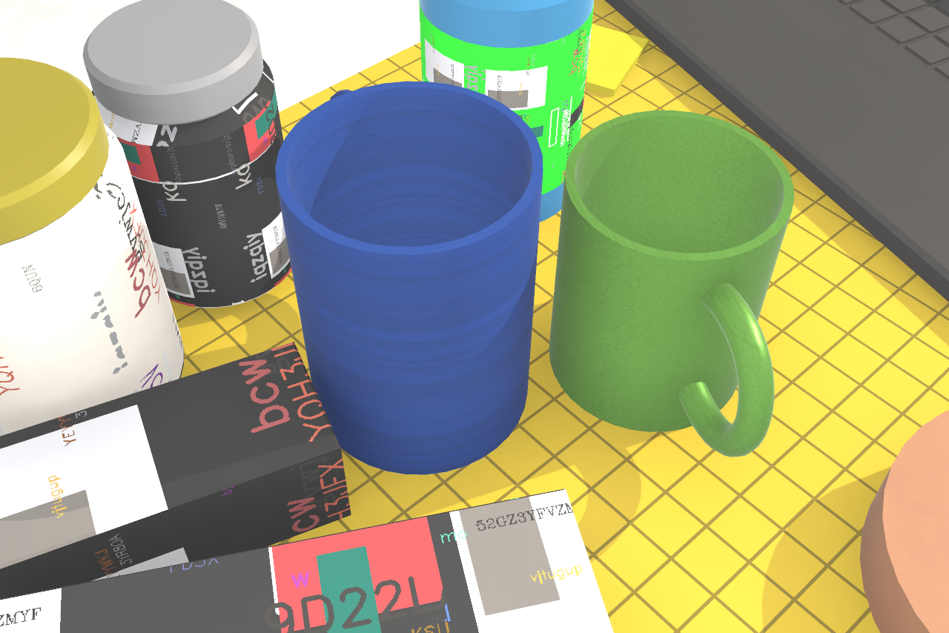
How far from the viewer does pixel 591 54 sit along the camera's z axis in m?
0.501

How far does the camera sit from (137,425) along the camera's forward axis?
0.313 meters

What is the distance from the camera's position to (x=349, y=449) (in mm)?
350

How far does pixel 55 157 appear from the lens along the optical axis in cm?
28.1

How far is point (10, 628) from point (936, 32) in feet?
1.516

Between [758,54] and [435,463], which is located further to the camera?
[758,54]

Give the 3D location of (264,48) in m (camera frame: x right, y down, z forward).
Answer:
(-0.374, -0.476, 1.876)

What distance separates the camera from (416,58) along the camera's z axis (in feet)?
1.656

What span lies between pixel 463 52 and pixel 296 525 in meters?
0.170

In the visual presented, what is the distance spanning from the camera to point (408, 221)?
0.360 metres

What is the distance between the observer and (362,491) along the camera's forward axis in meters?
0.343

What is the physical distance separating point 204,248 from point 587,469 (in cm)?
15.2

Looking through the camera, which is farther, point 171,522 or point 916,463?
point 916,463

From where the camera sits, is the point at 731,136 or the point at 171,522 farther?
the point at 731,136

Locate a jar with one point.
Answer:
[196,142]

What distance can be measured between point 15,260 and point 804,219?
0.298m

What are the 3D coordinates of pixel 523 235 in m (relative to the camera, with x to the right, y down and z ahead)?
(0.014, -0.022, 0.291)

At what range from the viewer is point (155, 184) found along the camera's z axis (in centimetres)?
34.5
